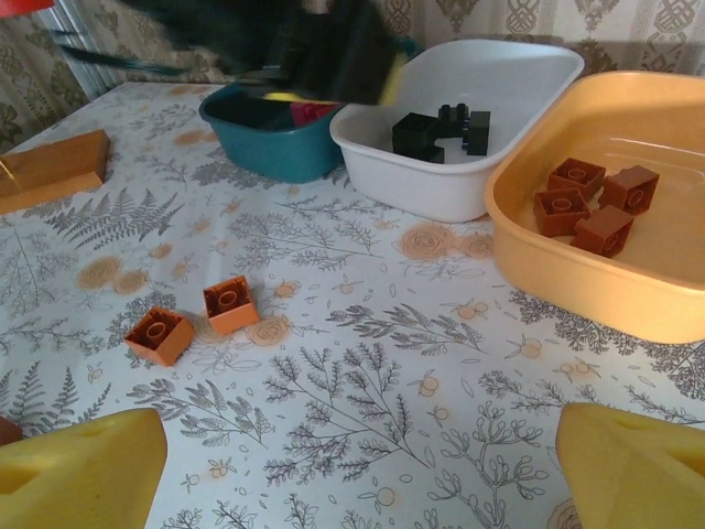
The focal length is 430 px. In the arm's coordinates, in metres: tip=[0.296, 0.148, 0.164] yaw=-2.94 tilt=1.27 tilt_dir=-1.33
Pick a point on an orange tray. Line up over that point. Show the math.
Orange tray: at (650, 291)
Going straight down, the gripper lands: below the picture
Offset right in the picture ≈ 0.141 m
Offset up in the picture ≈ 0.107 m
Picture right, in the arm's axes = (cos(yaw), sin(yaw)) = (cos(-2.94), sin(-2.94)) = (-0.980, -0.200)
Picture up, in the arm's axes = (-sin(yaw), cos(yaw)) = (0.200, -0.980)
Move = offset right × picture right + offset up × picture up = 0.141 × (-0.980, -0.200) + 0.107 × (0.200, -0.980) = (-0.117, -0.133) m
Goal = tip + move = (0.296, 0.148) + (-0.117, -0.133) = (0.179, 0.015) m
Distance to move = √((-0.117)² + (-0.133)²) = 0.177 m
Lined up already (within 0.02 m)? 0.177 ≥ 0.02, so no
